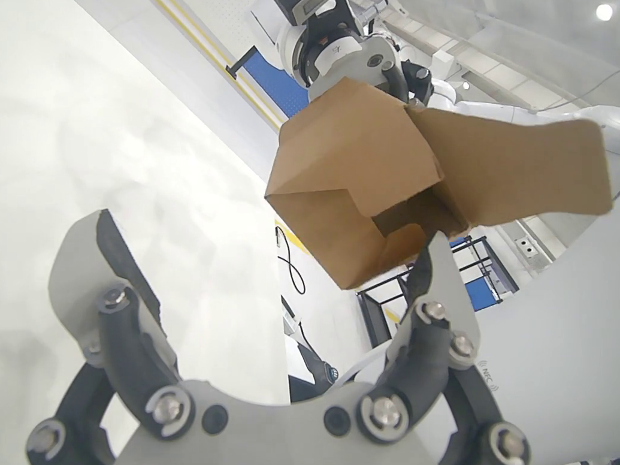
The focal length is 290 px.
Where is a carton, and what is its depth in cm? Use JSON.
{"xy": [348, 178], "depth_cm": 12.8}
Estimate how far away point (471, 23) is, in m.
4.957
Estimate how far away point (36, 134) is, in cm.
28.2
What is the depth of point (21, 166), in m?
0.255
